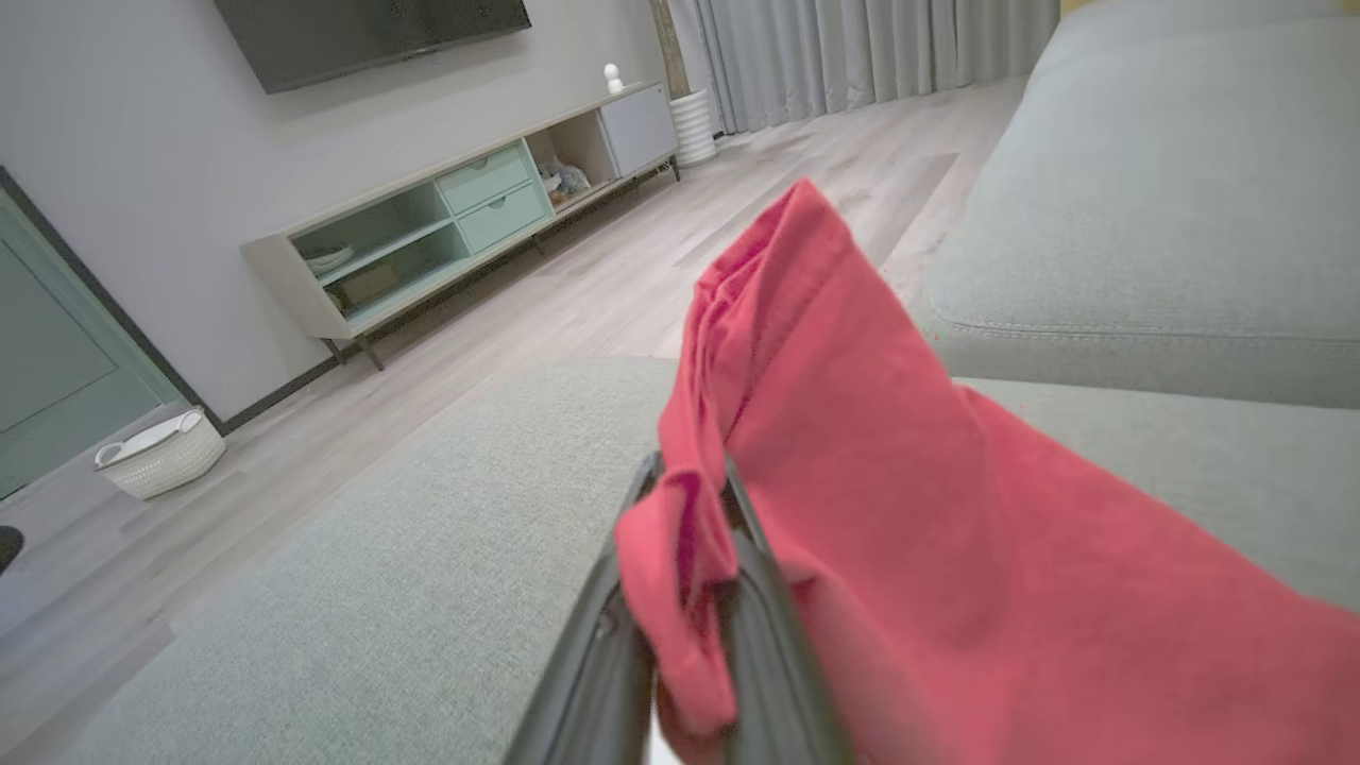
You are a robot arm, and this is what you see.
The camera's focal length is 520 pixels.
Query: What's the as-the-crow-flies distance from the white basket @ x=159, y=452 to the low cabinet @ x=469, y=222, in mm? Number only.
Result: 1210
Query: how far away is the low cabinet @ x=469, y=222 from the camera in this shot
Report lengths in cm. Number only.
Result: 193.8
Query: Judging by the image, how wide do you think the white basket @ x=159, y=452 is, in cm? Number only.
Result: 20.5
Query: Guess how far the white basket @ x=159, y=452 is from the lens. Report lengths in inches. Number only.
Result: 59.1
